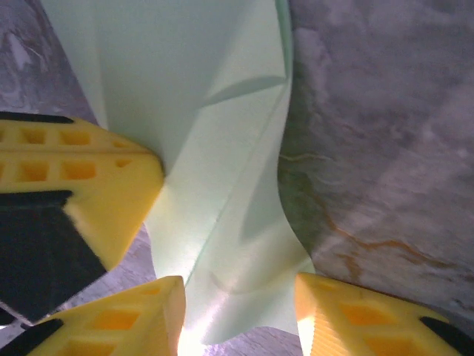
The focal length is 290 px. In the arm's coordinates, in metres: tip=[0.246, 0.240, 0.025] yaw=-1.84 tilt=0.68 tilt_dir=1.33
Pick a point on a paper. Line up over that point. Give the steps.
Paper: pixel (222, 148)
Spot straight below the gripper: (259, 270)
Gap right in the image: about -0.016 m
Gap up in the image: about 0.041 m
Image right, in the arm's axes = (cos(yaw), sin(yaw)) = (cos(-1.84), sin(-1.84)) = (-0.266, -0.964)
Image up, in the arm's axes = (-sin(yaw), cos(yaw)) = (0.964, -0.266)
Move = gap right * image right + gap up * image up = -0.016 * (-0.266, -0.964) + 0.041 * (0.964, -0.266) = (0.044, 0.005) m
New position = tip + move = (0.246, 0.240) + (0.044, 0.005) = (0.290, 0.245) m
Length of the move = sqrt(0.044^2 + 0.005^2) = 0.044 m
Lined up before the move (within 0.02 m)? 0.044 >= 0.02, so no
